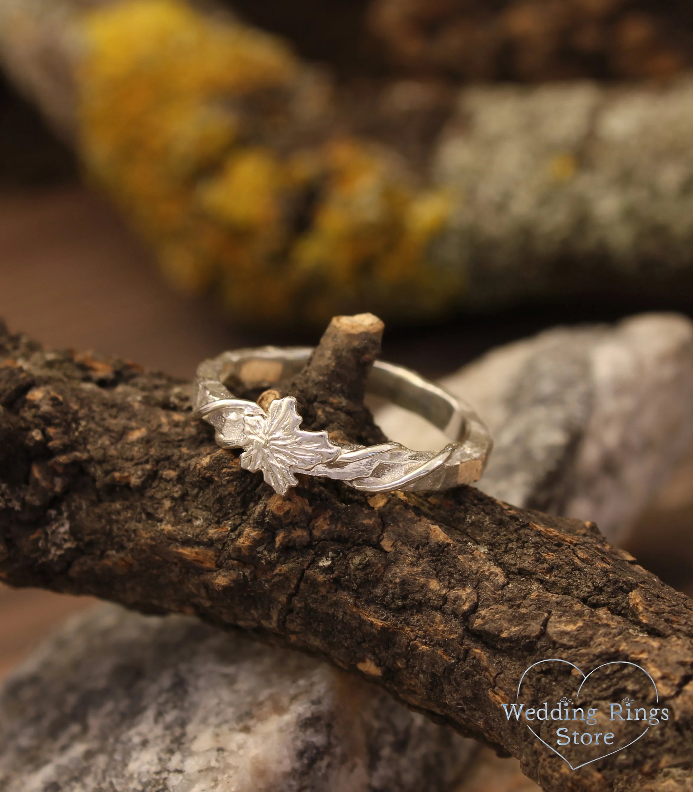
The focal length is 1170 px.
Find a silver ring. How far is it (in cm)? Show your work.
Location: (316, 448)
Edge pixels: (192, 398), (487, 455)
Size in the image = √((487 − 192)² + (455 − 398)²) = 300 px
True size ≈ 2.0 cm
Depth = focal length × true size ÷ size in the image = 1170 × 2.0 ÷ 300 = 7.8 cm
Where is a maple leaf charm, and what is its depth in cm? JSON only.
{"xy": [283, 445], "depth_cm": 7.4}
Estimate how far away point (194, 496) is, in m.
0.078
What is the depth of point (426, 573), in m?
0.074
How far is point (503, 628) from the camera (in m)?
0.071
